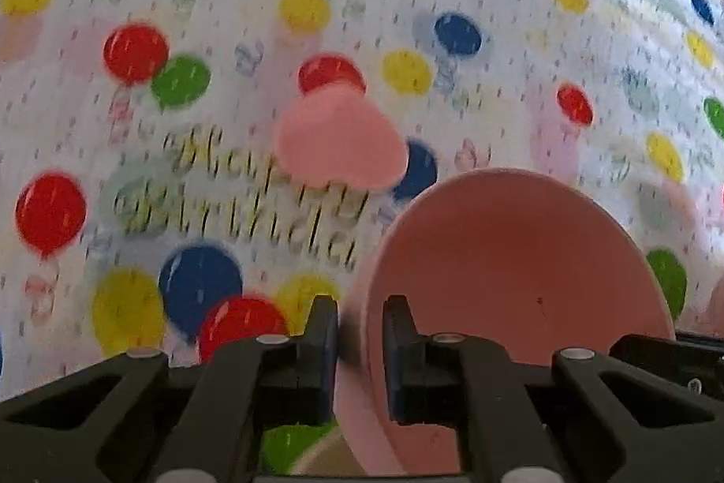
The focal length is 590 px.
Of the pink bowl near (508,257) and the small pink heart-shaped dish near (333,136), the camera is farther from the small pink heart-shaped dish.
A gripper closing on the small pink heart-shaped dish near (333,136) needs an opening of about 7.5 centimeters.
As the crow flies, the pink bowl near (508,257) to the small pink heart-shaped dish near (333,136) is 17.0 centimeters.
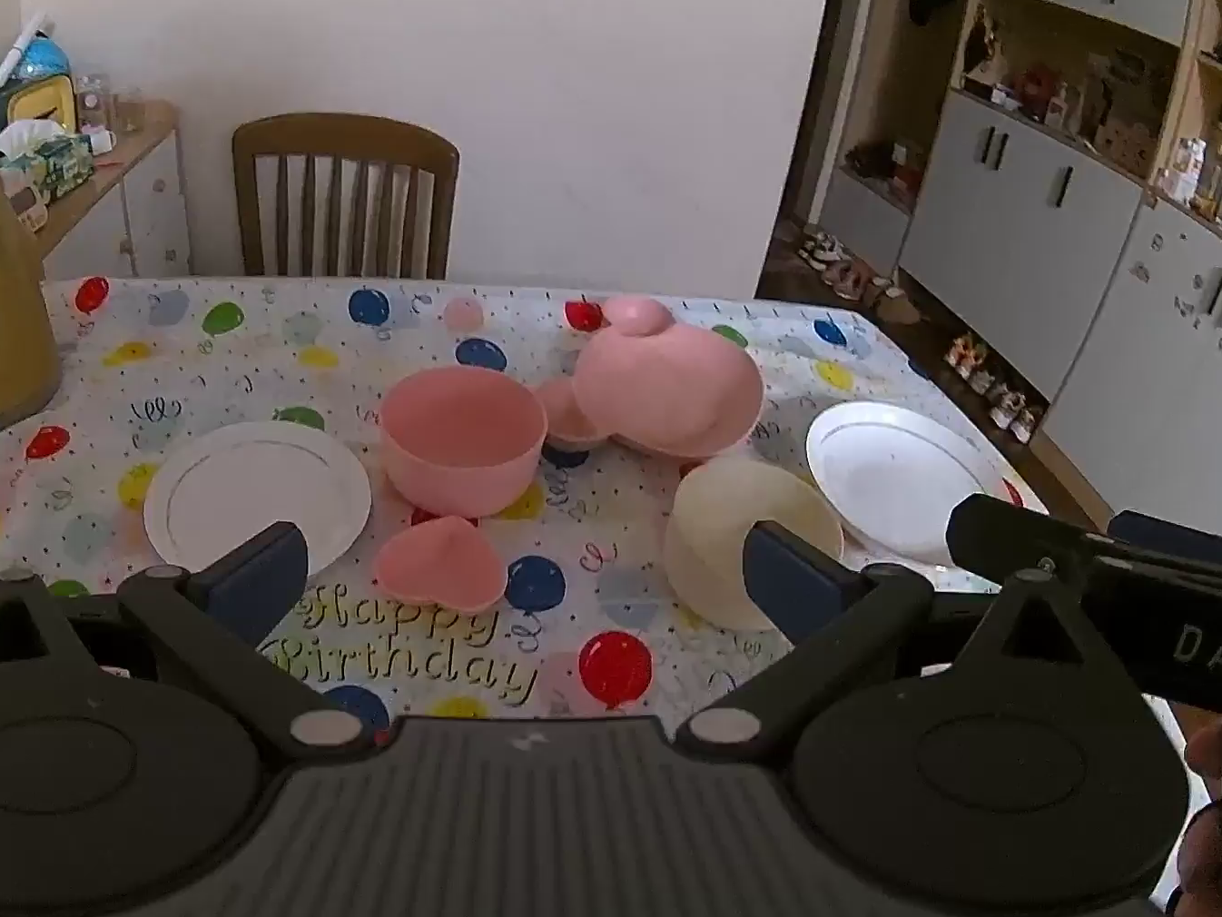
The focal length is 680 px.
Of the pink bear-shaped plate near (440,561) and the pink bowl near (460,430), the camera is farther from the pink bowl.
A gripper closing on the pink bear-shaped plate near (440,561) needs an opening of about 7.6 centimeters.
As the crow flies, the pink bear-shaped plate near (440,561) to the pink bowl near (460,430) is 11.4 centimeters.
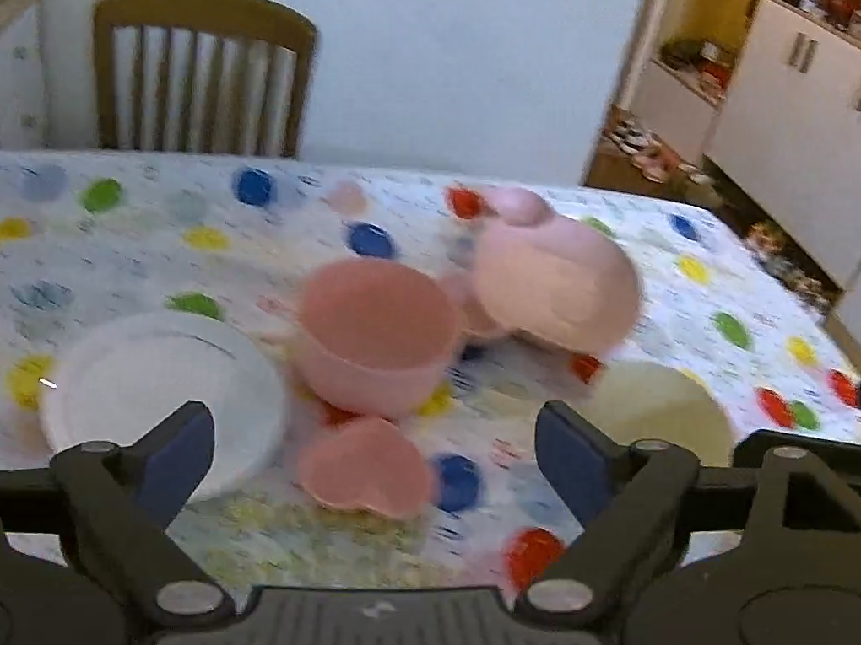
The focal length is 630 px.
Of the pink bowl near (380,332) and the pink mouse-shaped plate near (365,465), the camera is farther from the pink bowl.
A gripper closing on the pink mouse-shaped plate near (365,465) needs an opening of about 7.9 centimeters.
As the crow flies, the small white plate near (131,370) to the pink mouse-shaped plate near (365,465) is 16.8 centimeters.
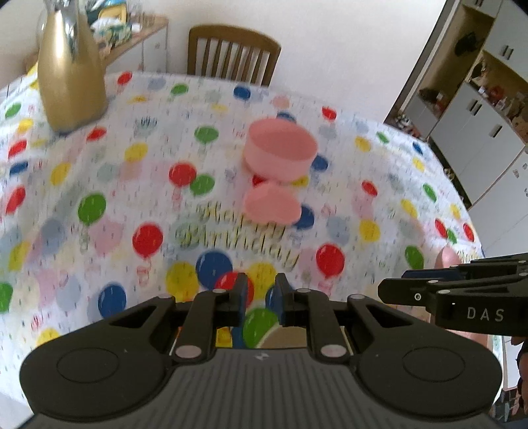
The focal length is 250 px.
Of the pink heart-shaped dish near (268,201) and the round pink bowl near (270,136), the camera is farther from the round pink bowl.
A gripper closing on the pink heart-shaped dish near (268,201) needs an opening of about 7.8 centimeters.
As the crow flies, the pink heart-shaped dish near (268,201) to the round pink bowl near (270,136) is 12.4 centimeters.
